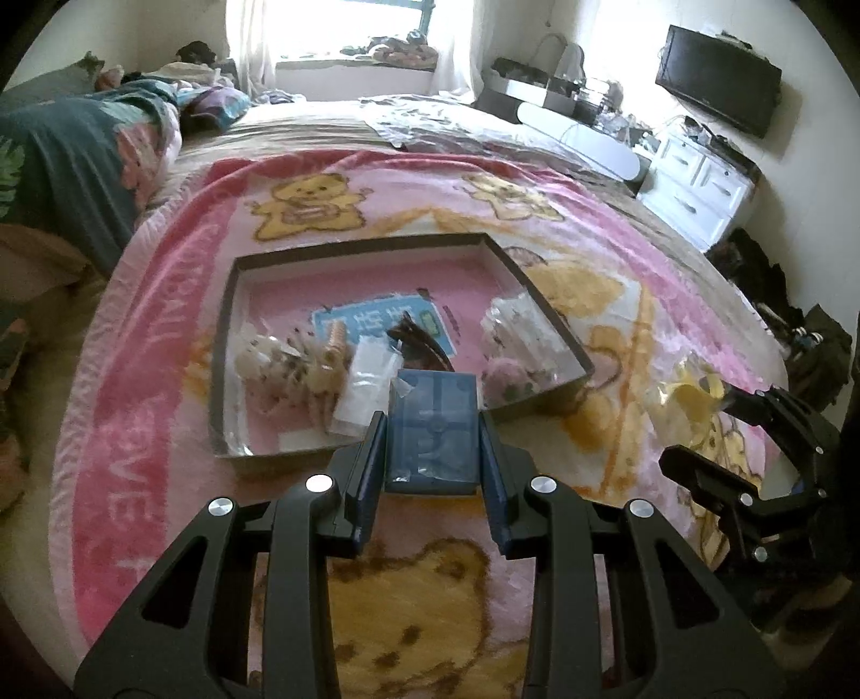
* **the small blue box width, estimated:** 0.03 m
